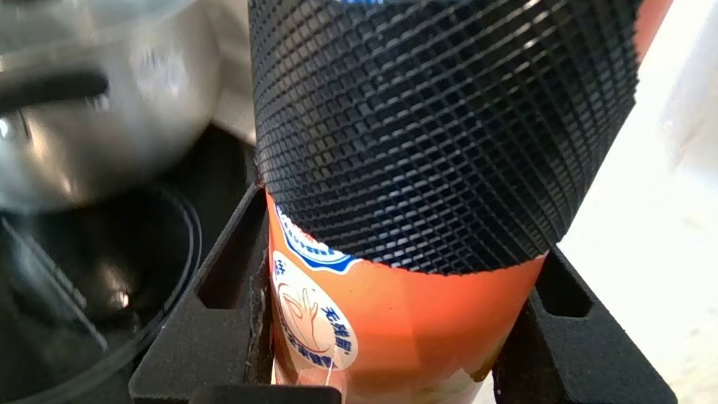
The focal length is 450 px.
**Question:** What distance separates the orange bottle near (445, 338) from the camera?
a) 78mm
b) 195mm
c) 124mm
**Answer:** a

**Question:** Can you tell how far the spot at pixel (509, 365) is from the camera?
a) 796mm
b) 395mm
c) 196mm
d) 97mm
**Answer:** d

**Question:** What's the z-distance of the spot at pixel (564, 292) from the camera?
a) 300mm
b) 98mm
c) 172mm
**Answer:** b

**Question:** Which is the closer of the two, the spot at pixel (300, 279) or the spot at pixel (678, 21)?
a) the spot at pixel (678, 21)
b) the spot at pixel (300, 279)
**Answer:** b

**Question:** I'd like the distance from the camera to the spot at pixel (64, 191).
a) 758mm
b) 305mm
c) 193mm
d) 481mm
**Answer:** b

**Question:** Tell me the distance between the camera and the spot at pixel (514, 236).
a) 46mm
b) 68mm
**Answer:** b

